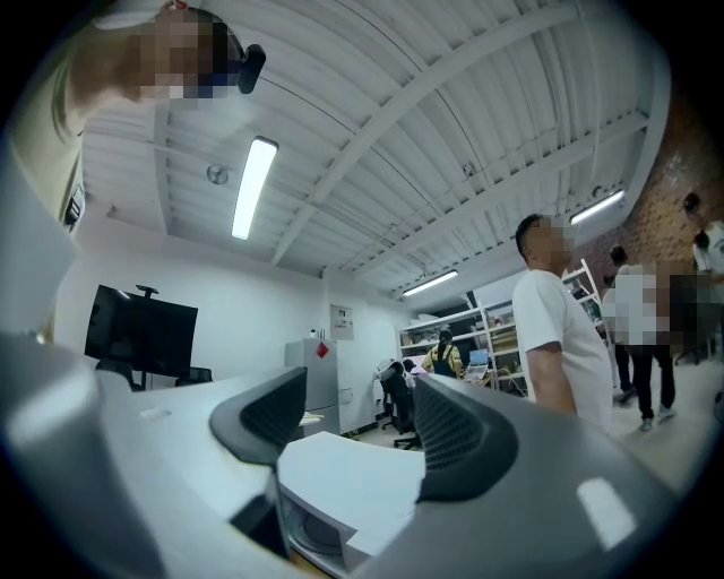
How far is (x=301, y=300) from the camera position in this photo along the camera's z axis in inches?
130.26

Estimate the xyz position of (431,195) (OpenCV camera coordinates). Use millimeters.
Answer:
(1078, -1414, 2372)

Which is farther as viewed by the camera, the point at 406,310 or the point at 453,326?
the point at 406,310

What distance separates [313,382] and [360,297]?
232.4cm

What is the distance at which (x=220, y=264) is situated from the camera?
249.9 cm

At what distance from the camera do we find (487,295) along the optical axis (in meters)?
3.677

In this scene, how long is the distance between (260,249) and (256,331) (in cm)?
160.7

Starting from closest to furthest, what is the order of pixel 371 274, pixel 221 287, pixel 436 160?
pixel 436 160, pixel 221 287, pixel 371 274

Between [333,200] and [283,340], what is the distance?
2476mm

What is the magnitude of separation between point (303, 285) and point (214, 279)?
5.535 feet

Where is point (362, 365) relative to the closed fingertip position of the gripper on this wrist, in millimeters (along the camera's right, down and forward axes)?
(13, 1630, 3283)

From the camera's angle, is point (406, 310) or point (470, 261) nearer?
point (470, 261)

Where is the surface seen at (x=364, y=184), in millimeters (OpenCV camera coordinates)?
(36, -1413, 2186)

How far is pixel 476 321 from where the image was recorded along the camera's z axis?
3.429 meters

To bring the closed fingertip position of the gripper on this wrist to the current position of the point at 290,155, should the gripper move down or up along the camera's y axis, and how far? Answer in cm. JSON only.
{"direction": "up", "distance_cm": 159.5}

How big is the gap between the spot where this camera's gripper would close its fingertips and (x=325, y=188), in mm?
2315

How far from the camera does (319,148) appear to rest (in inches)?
63.98

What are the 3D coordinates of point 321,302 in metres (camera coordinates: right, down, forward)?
(-0.858, 0.355, 3.558)

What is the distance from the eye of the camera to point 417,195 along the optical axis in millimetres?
2372

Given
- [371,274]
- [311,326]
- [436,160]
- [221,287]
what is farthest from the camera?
[371,274]

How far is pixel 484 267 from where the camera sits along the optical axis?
3707 mm

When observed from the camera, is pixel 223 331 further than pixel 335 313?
No

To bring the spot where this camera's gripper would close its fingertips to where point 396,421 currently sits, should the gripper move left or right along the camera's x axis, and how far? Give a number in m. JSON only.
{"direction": "right", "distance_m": 0.419}

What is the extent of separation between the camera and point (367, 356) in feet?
11.637

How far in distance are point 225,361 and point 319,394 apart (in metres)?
1.527

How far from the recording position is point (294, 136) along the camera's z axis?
1.450m

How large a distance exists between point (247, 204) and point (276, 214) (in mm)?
621
